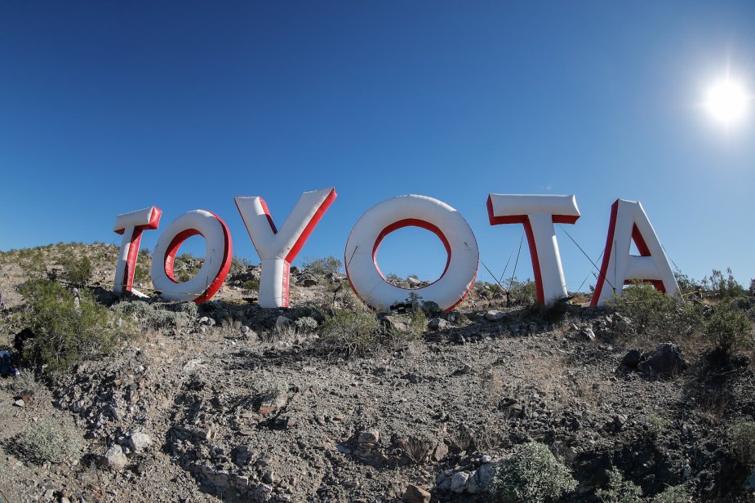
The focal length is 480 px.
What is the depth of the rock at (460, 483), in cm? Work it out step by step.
Endpoints: (459, 471), (459, 493)
True span ≈ 21.8 cm
Apparent span = 493 − 471 = 22 px
Depth = focal length × true span / apparent span = 480 × 21.8 / 22 = 475.6 cm
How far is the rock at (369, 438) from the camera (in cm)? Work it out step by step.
Endpoints: (357, 437), (379, 437)
True span ≈ 25.6 cm
Apparent span = 379 − 357 = 22 px
Depth = focal length × true span / apparent span = 480 × 25.6 / 22 = 558.5 cm
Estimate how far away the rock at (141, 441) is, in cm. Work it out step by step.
Endpoints: (128, 441), (152, 441)
True span ≈ 28.3 cm
Apparent span = 152 − 128 = 24 px
Depth = focal length × true span / apparent span = 480 × 28.3 / 24 = 566.0 cm
